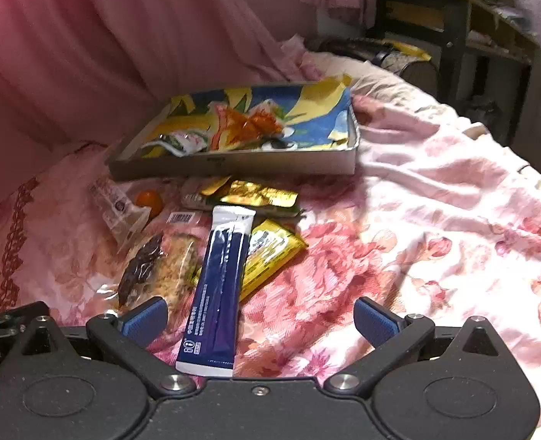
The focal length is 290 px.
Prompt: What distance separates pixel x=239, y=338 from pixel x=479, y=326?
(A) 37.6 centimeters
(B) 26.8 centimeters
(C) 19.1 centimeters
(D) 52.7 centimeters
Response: C

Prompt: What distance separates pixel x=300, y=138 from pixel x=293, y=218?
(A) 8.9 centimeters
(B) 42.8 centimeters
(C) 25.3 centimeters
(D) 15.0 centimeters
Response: D

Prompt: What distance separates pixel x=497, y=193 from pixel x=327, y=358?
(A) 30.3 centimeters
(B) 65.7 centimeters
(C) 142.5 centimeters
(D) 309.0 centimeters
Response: A

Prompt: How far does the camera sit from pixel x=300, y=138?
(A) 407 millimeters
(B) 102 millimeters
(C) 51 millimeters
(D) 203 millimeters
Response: A

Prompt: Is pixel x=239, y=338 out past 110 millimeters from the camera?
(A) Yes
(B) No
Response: A

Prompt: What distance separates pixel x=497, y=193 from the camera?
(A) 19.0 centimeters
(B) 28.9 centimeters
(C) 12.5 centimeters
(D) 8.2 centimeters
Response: B

